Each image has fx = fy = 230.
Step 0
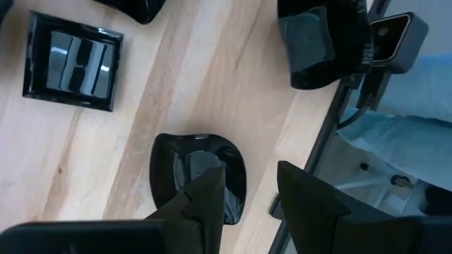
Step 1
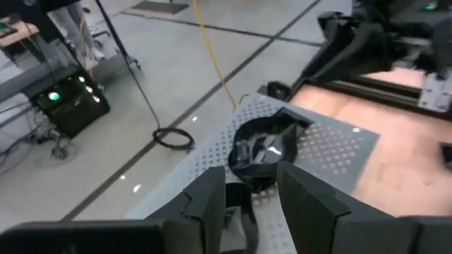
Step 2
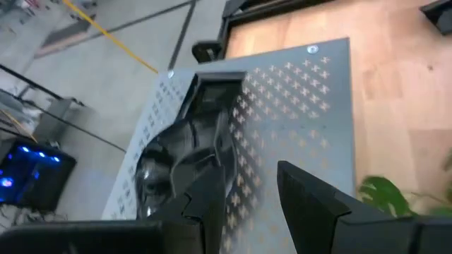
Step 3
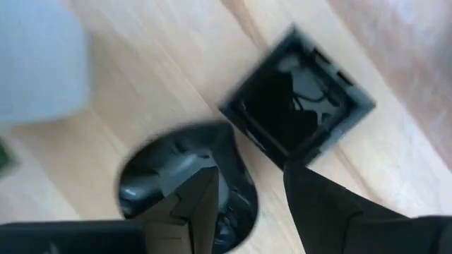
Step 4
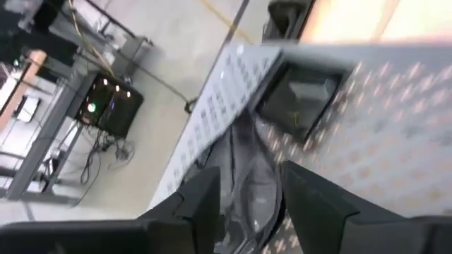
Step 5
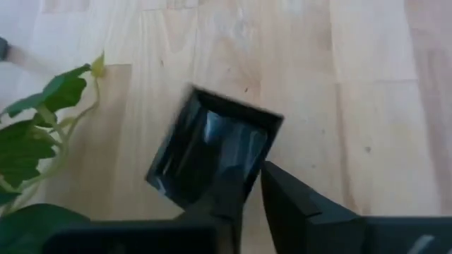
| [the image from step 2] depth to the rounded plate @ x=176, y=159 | 184 millimeters |
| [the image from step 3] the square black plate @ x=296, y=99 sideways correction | 31 millimeters right |
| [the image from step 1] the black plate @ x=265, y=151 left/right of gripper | right |
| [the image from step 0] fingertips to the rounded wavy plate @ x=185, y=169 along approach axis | 73 millimeters |
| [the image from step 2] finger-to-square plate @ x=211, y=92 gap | 147 millimeters |
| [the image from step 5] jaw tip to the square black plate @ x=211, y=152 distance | 35 millimeters |
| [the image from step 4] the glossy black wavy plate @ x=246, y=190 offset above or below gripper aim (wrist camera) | 40 millimeters down |
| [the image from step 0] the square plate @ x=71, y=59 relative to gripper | 132 millimeters left, 46 millimeters up, 88 millimeters forward |
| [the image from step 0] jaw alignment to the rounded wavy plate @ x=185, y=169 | 46 millimeters left, 42 millimeters down |
